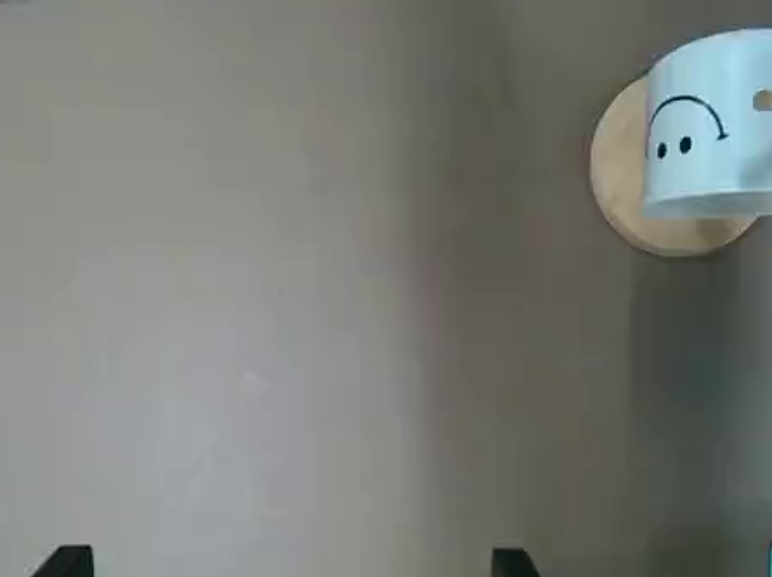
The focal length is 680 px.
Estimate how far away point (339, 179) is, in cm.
55.8
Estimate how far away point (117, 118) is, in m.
0.55
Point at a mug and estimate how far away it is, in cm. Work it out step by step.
Location: (724, 156)
Edge pixels: (763, 30), (763, 213)
Size in the image = 213 - 30 = 183 px
Real size ≈ 10.2 cm
Distance from the camera = focal length × real size / size in the image = 680 × 10.2 / 183 = 37.9 cm
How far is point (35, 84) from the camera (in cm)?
55.1
